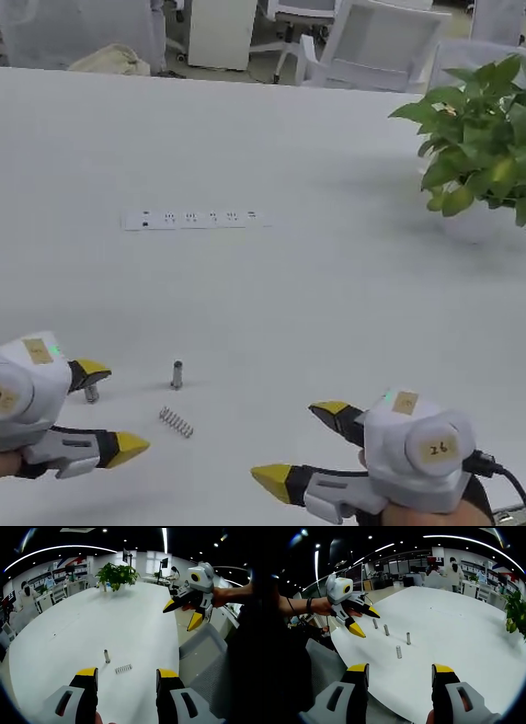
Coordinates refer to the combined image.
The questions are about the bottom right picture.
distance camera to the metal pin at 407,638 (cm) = 32.4
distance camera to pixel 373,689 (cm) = 21.3
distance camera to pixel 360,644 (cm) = 37.9
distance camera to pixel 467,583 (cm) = 177.3
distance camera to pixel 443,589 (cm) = 111.2
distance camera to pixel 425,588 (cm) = 101.1
